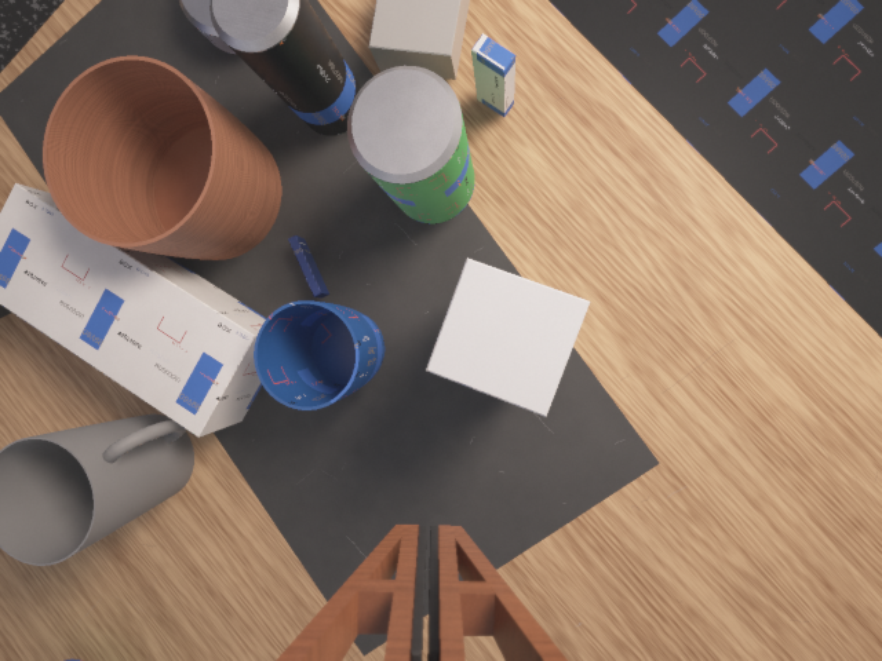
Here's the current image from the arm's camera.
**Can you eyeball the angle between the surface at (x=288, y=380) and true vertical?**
around 1 degree

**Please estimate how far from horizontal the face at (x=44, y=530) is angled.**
around 88 degrees

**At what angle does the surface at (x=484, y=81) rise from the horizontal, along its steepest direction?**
around 90 degrees

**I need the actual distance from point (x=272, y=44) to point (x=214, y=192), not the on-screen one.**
around 9.7 centimeters

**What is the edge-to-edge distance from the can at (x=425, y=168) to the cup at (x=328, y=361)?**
around 8.2 centimeters

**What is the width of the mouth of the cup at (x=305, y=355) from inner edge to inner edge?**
around 6.7 centimeters

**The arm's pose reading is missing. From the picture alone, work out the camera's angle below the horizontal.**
around 83 degrees

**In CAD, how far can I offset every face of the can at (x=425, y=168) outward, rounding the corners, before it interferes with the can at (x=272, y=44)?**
around 4.6 centimeters

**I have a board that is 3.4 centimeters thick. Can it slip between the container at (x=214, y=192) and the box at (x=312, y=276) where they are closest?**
no

